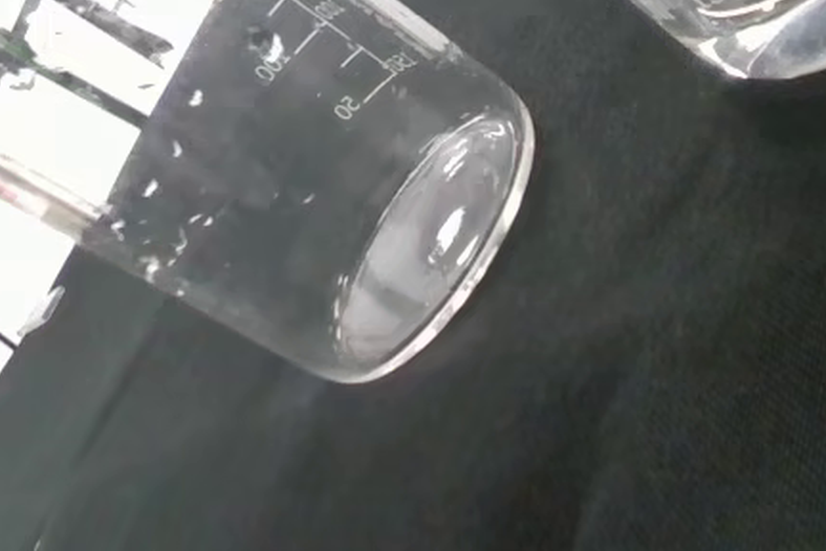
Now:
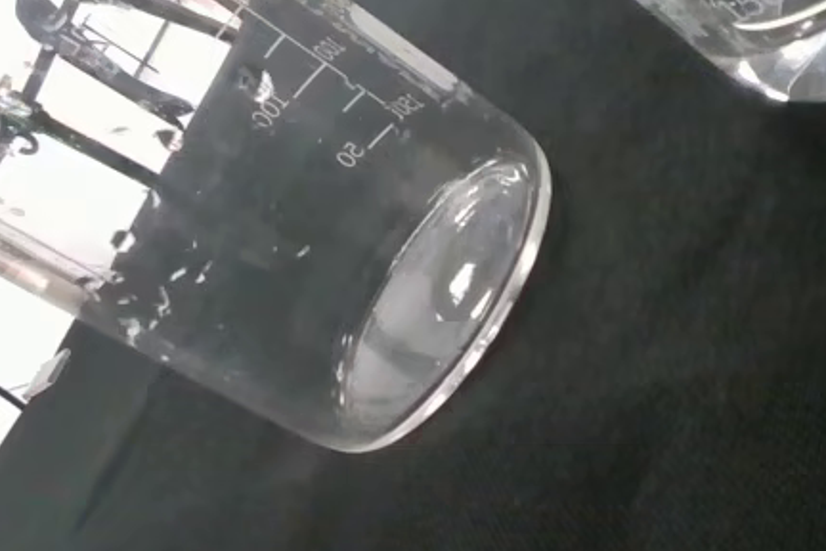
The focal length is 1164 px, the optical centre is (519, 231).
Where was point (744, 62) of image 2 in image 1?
[707, 43]
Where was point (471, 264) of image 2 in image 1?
[460, 212]
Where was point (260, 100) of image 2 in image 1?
[269, 59]
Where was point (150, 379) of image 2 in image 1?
[148, 316]
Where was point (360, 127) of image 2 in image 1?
[357, 82]
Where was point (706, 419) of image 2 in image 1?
[665, 351]
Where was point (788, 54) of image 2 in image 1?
[746, 37]
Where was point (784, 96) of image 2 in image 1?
[743, 74]
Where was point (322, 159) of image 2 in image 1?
[320, 112]
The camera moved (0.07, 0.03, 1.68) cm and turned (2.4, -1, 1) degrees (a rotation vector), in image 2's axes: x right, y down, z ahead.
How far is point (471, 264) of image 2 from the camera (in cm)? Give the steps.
In image 1: (460, 212)
Lens distortion: small
Without the rotation = (460, 212) rotated by (-2.4, 1, -1) degrees = (480, 262)
Disparity in x = 480 - 471 = 9 px, too small to triangulate
Estimated depth ≈ 17.0 cm
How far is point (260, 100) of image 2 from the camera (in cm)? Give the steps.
In image 1: (269, 59)
Lens distortion: small
Without the rotation = (269, 59) rotated by (-2.4, 1, -1) degrees = (289, 113)
Disparity in x = 289 - 260 = 29 px
Pixels from centre = 289 - 519 = -230 px
Depth = (focal length · move right - pixels from centre · move ahead) / disparity = (1164 · 0.07 - (-230) · 1.68) / 29 = (81.48 - (-386.4)) / 29 = 467.88 / 29 = 16.1 cm
